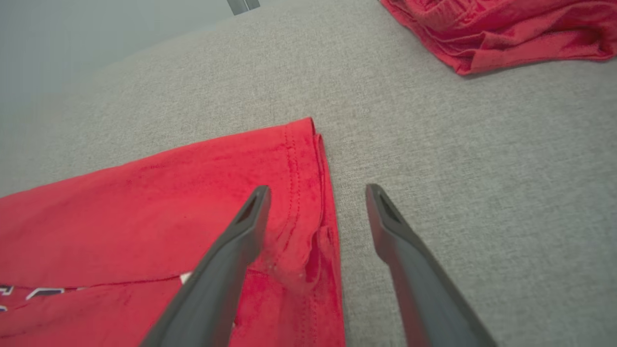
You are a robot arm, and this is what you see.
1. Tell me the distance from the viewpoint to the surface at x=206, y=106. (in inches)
8.1 in
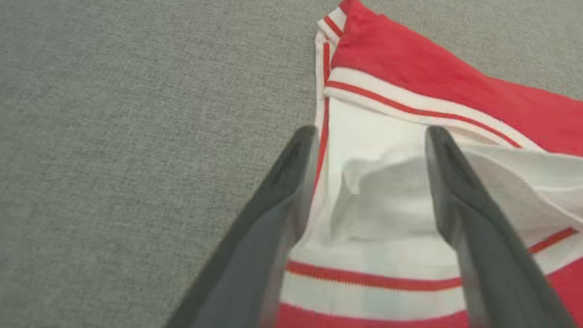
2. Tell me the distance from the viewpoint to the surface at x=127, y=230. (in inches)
6.1 in
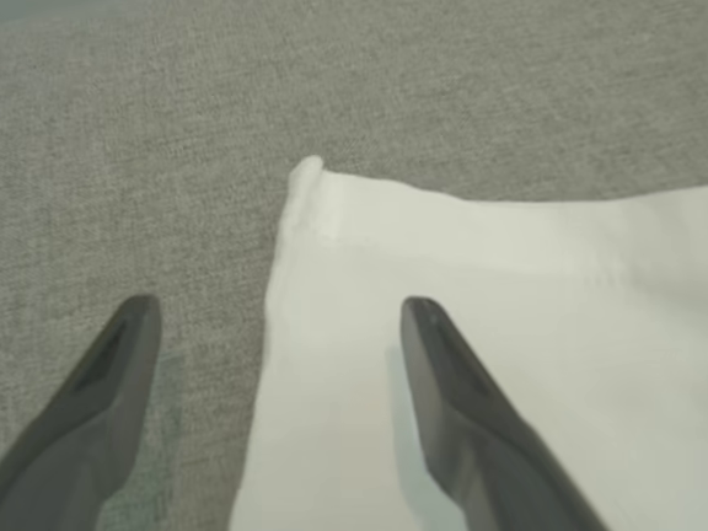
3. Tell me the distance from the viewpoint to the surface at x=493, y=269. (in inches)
5.3 in
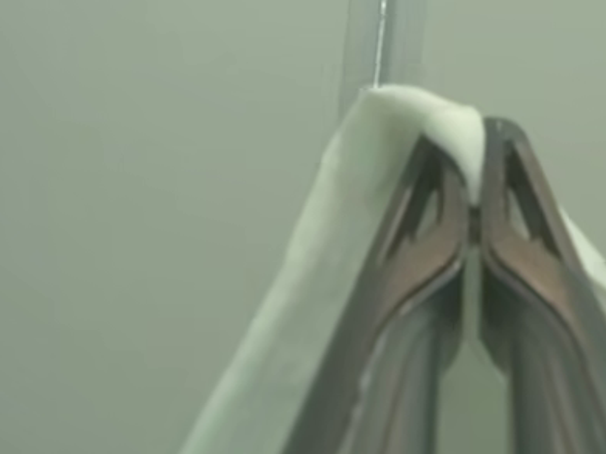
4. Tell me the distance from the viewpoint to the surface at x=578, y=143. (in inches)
26.9 in
